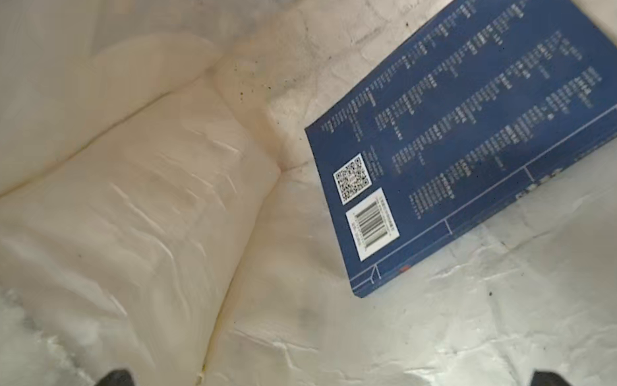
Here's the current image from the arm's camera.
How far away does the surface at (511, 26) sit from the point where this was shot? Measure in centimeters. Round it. About 21 cm from the camera.
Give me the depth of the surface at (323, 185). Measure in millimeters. 287 mm.
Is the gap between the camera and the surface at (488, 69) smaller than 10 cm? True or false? False.
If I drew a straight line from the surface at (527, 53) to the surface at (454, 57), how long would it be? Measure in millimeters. Close to 41 mm.
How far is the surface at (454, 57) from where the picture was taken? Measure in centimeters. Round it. 24 cm, roughly.
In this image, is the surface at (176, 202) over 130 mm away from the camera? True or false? True.
